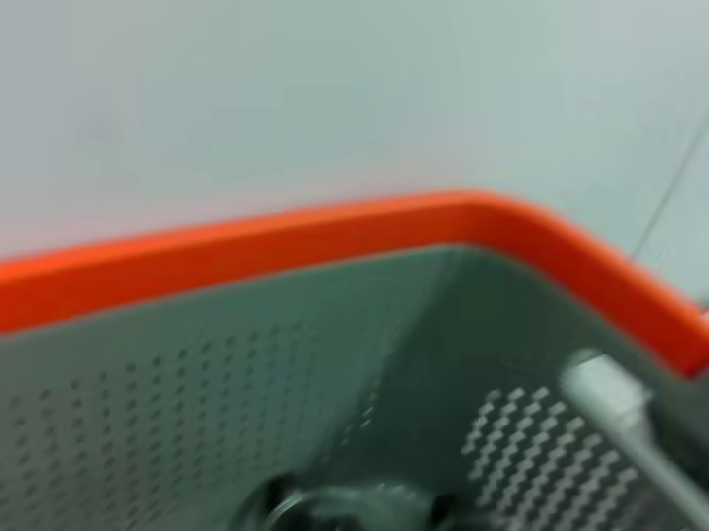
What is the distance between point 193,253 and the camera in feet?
0.789

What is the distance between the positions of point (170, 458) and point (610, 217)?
0.295m

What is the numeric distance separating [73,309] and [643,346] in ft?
0.707

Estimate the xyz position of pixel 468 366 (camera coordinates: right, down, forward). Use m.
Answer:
(0.061, 0.049, 0.339)

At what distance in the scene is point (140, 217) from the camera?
0.780ft

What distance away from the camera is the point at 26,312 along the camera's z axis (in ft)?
0.723

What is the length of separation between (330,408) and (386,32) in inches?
7.29

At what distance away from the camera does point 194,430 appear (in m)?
0.299

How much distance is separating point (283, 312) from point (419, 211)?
0.235ft

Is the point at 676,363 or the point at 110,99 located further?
the point at 676,363

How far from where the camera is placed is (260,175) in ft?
0.836

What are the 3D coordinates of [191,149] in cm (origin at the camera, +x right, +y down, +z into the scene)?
(-5.4, -4.1, 23.3)

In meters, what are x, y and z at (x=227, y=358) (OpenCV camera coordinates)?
(-0.050, 0.037, 0.281)

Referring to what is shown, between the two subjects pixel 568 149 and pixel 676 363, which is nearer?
pixel 676 363

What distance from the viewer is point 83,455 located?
273 mm

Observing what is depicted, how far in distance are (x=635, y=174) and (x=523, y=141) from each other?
116 mm

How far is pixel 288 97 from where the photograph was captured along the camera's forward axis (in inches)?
9.49

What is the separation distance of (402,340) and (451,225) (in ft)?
0.219

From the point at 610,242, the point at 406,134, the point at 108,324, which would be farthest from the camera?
the point at 610,242

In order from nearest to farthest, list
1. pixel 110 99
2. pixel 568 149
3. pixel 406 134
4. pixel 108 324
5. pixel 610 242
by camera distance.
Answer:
1. pixel 110 99
2. pixel 108 324
3. pixel 406 134
4. pixel 568 149
5. pixel 610 242

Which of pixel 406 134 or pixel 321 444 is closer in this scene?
pixel 406 134

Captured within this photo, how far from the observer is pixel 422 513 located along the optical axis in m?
0.386

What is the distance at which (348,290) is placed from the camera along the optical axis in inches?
11.57
